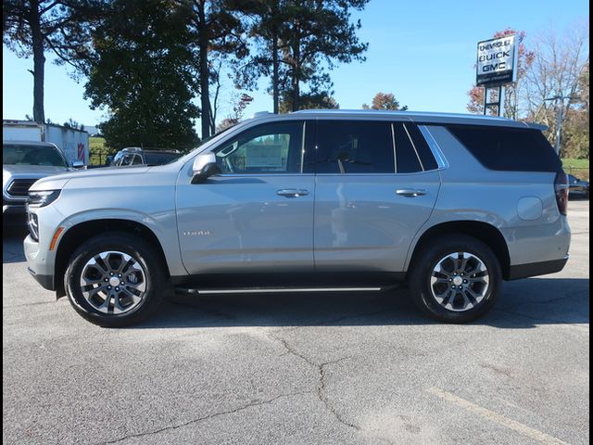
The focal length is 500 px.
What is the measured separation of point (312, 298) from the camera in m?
5.70

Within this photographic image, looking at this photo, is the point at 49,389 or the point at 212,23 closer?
the point at 49,389

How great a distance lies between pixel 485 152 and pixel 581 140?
61.6 metres

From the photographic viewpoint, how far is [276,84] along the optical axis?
96.8 feet

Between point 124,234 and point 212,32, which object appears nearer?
point 124,234

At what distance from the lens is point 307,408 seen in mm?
3209

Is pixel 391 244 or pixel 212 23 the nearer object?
pixel 391 244

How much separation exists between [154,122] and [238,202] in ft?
95.2

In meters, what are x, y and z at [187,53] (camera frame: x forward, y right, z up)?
(30.78, -6.73, 10.46)

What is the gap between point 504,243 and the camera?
4.88 metres

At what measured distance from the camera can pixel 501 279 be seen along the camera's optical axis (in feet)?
15.9

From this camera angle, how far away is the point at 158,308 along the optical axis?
5.25m

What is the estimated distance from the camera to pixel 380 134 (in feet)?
16.0

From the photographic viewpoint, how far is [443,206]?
4.73 meters

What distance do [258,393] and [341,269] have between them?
1.69m

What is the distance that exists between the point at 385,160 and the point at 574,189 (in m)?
27.7

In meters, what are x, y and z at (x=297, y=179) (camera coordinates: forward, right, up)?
(4.63, 0.01, 0.40)

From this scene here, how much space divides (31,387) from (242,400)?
58.2 inches

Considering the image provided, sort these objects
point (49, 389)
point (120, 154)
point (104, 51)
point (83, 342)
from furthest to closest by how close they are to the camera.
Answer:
point (104, 51) > point (120, 154) > point (83, 342) > point (49, 389)

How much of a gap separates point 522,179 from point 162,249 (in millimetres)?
3520

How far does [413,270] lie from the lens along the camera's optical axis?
4.86 metres

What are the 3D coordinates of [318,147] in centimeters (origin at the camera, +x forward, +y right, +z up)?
(477, 21, 71)

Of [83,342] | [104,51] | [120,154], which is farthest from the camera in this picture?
[104,51]
